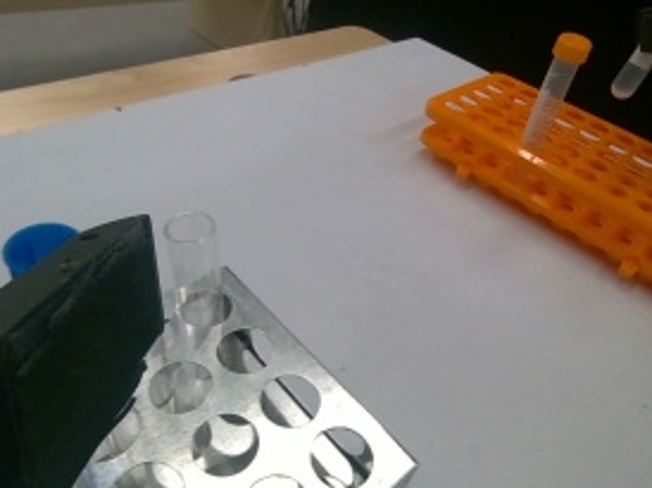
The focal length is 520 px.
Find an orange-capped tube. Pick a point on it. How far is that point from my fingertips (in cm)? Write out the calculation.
Where the fingertips would meet: at (402, 258), depth ≈ 11.4 cm
Orange-capped tube: at (572, 51), depth ≈ 32.0 cm
Ahead = object depth - fingertip depth = 32.0 - 11.4 = 20.6 cm
Right of the fingertips ≈ 12.3 cm
Down from the fingertips ≈ -11.5 cm
Total distance = √(ahead² + right² + down²) = √(20.6² + 12.3² + (-11.5)²) = 26.6 cm
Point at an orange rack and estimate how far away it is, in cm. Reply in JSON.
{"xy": [617, 191], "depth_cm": 35.7}
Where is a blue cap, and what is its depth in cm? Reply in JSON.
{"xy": [39, 239], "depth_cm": 10.8}
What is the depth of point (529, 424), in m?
0.255
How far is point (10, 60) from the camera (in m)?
1.742
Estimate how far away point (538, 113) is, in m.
0.356
